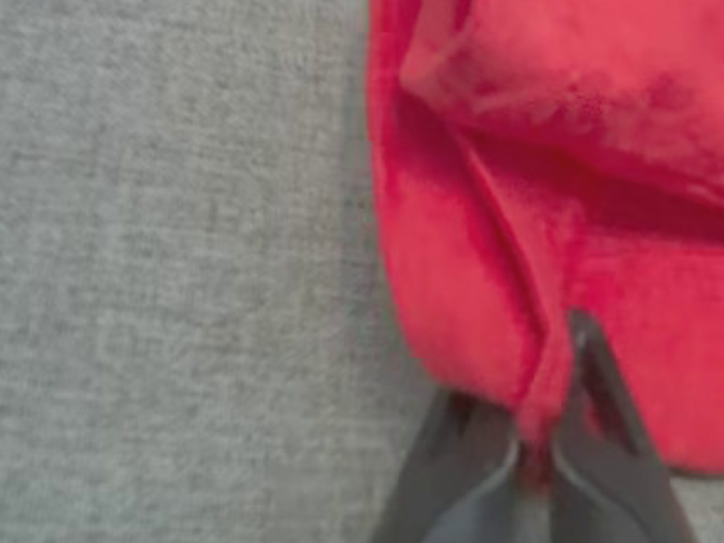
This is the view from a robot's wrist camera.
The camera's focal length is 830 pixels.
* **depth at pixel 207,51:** 117 mm
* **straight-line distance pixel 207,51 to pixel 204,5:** 9 mm
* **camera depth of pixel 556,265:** 105 mm
